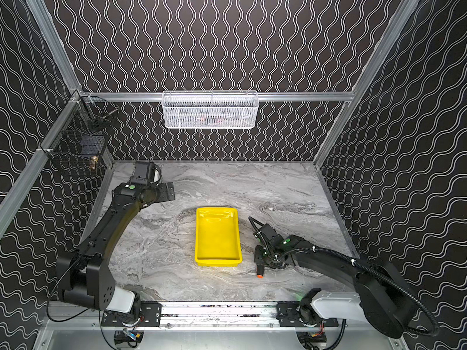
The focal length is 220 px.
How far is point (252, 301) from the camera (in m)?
0.792
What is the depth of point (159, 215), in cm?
101.9
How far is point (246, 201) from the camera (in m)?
1.065
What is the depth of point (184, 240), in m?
0.940
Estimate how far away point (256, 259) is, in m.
0.787
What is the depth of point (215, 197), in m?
1.084
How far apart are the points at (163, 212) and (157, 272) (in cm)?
27.2
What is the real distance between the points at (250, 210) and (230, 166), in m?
0.302
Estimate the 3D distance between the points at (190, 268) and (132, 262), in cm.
23.5
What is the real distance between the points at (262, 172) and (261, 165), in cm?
5.8
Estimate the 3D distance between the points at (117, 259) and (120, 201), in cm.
44.8
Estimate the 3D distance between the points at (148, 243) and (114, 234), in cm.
45.6
